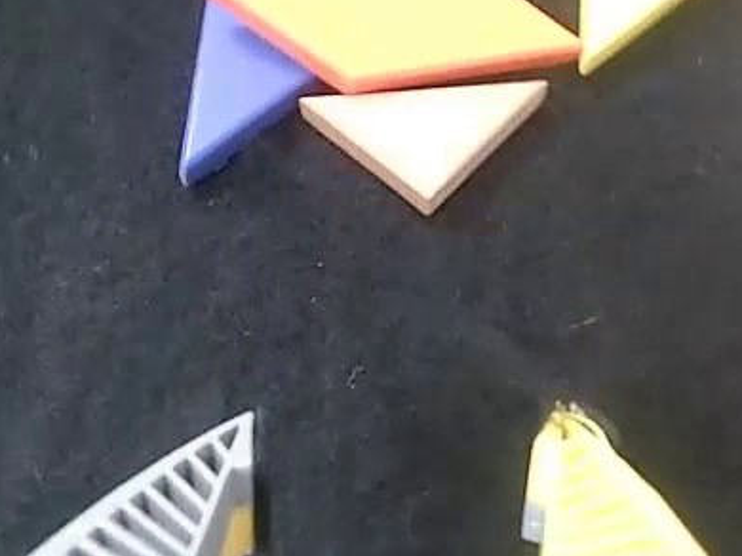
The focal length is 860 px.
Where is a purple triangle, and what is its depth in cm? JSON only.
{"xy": [236, 98], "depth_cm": 17.3}
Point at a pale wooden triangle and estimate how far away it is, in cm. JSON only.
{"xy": [425, 134], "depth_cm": 16.6}
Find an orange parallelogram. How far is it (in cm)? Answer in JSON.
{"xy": [392, 16], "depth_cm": 16.8}
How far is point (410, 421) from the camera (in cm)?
15.7
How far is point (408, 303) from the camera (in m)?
0.164
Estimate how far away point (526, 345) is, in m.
0.159
